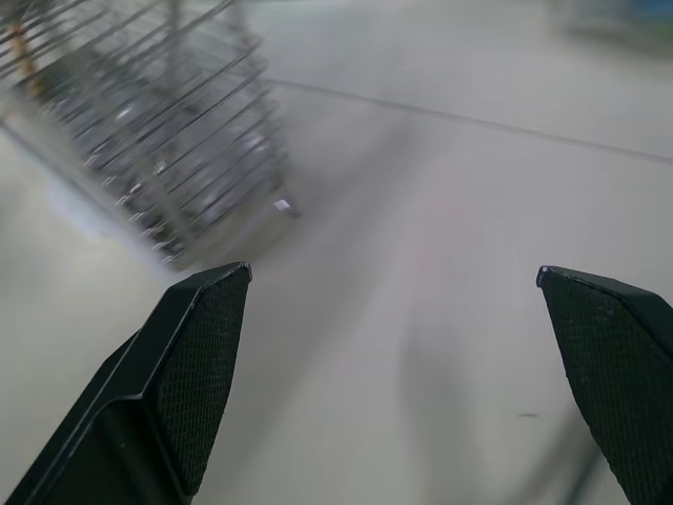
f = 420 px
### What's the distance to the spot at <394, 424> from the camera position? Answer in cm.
16.5

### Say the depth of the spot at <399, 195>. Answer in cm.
23.3

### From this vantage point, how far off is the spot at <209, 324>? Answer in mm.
75

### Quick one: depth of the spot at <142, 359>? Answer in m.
0.061

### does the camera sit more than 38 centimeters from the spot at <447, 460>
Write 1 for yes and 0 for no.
0

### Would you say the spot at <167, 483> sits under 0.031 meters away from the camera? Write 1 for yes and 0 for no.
0

